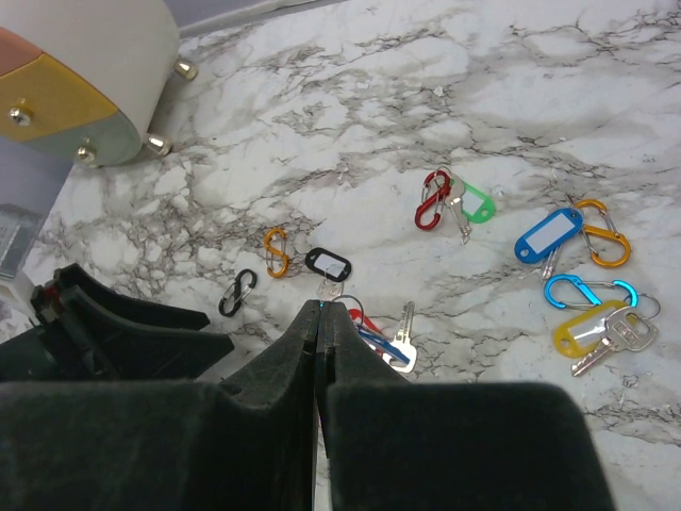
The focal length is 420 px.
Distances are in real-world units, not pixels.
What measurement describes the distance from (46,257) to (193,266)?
1.028 feet

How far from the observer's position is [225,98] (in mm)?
537

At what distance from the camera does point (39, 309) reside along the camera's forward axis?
10.13 inches

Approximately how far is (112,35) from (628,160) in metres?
0.51

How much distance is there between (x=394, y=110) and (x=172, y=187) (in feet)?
0.95

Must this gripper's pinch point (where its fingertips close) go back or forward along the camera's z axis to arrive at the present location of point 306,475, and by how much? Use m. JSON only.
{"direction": "back", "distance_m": 0.079}

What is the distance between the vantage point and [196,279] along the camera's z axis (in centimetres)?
44.0

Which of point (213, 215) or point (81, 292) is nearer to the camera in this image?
point (81, 292)

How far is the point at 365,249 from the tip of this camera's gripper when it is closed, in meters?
0.21

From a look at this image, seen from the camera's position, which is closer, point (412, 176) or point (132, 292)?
point (412, 176)

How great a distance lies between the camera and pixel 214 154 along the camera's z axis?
50.3cm

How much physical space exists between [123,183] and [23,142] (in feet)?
0.41

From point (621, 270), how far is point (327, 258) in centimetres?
21.8

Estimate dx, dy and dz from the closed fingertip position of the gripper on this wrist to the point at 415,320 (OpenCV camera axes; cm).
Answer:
(6.1, 2.9, 16.5)

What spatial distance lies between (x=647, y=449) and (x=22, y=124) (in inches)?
25.24

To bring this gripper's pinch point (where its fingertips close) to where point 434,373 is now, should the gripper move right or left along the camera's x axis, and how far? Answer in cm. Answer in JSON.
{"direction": "right", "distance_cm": 7.2}

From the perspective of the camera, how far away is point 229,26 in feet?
1.98

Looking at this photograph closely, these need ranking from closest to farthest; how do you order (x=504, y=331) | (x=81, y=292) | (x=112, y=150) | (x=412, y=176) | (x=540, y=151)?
(x=81, y=292) → (x=504, y=331) → (x=540, y=151) → (x=412, y=176) → (x=112, y=150)

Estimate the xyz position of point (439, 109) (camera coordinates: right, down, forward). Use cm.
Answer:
(8.7, -13.3, 37.3)

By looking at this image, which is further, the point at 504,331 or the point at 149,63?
the point at 149,63

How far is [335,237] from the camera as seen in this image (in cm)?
37.5

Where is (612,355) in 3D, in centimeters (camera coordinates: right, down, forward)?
(16.2, 5.9, 24.9)

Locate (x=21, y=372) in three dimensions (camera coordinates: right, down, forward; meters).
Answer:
(-0.203, 0.072, 0.262)

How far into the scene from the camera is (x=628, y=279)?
0.851 ft

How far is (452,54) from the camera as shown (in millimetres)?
389

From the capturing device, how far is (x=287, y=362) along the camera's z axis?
89 mm

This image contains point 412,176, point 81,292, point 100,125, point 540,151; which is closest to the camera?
point 81,292
